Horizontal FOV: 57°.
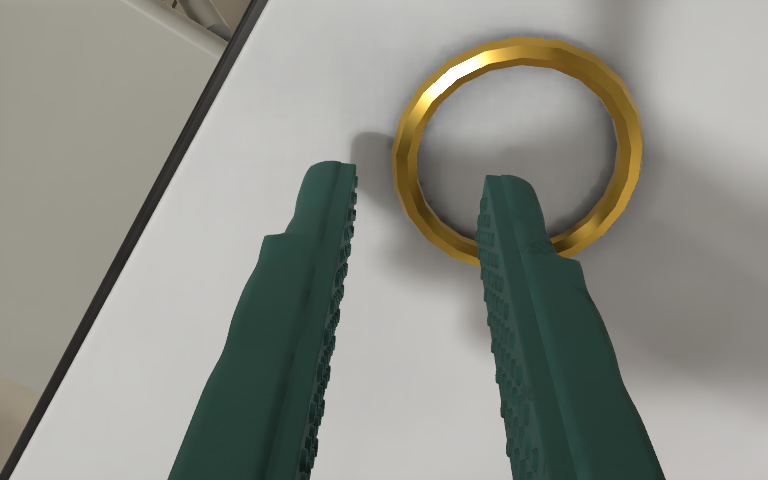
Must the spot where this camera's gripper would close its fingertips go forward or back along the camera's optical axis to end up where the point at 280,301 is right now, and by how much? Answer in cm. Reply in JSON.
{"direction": "back", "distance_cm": 5.7}

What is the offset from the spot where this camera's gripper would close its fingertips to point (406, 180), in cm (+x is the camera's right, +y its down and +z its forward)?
(-0.2, -0.7, 2.3)

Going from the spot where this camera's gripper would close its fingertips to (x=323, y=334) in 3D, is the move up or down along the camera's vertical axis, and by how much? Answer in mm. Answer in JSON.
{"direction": "down", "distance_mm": 23}

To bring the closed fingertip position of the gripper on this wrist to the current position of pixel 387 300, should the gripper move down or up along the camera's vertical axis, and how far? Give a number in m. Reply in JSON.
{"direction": "down", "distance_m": 0.028}

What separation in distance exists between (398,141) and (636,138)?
0.200 feet

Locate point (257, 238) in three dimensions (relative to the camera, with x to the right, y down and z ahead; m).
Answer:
(-0.037, 0.000, 0.209)

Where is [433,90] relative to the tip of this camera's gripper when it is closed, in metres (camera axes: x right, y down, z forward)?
(0.004, -0.028, 0.011)

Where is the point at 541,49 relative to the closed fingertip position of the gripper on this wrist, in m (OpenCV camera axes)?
(0.030, -0.037, 0.005)

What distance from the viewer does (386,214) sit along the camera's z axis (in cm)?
20.3

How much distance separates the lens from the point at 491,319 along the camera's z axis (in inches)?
5.23

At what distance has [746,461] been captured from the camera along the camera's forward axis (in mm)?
245

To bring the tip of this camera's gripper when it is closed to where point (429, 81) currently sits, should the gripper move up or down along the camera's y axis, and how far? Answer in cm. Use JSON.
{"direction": "up", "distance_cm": 3.1}

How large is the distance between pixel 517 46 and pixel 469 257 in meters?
0.060

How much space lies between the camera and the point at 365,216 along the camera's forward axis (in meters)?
0.204

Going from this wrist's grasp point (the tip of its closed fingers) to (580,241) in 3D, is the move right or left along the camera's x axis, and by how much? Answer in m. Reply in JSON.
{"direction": "right", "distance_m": 0.047}

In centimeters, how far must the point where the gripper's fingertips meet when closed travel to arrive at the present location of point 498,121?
3.8

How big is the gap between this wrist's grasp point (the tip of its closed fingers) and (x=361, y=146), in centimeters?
3.4

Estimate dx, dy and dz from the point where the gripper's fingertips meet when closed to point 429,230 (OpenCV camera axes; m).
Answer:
(0.005, 0.007, 0.030)

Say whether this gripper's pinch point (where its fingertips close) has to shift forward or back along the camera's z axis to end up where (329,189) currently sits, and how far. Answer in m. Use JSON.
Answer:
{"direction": "back", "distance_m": 0.019}

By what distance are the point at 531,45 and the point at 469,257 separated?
0.061 metres
